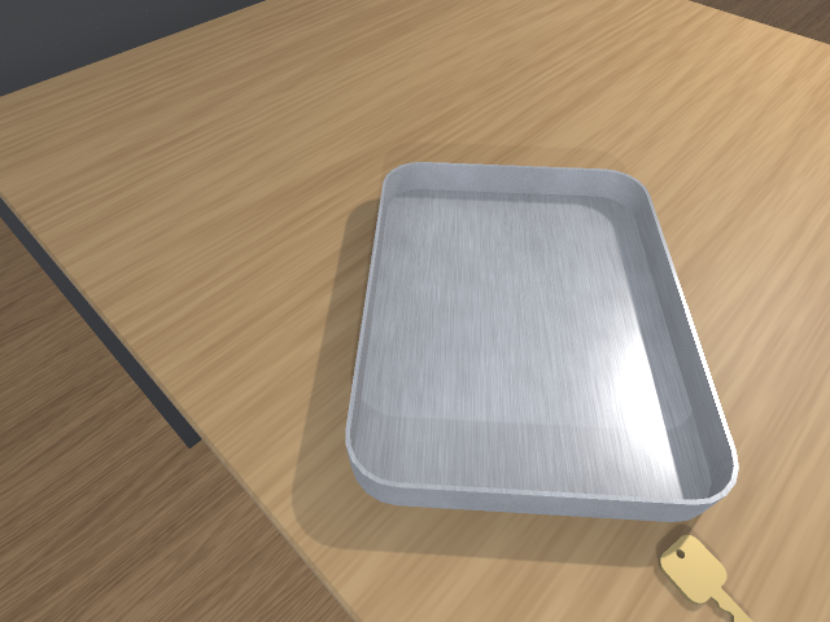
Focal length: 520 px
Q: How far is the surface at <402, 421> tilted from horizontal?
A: 0°
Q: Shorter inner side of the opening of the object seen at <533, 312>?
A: 7.3 inches
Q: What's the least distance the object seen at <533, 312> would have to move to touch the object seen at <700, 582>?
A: 0.3 inches
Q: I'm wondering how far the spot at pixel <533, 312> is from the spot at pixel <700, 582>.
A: 6.5 inches
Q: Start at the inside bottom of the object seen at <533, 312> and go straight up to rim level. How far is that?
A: 0.9 inches
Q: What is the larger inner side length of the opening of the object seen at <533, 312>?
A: 9.5 inches
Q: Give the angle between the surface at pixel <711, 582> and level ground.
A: 1°
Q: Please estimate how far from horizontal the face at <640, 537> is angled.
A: 0°
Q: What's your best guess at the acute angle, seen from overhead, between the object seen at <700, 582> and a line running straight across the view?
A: 55°
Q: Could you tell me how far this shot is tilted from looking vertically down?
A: 38°
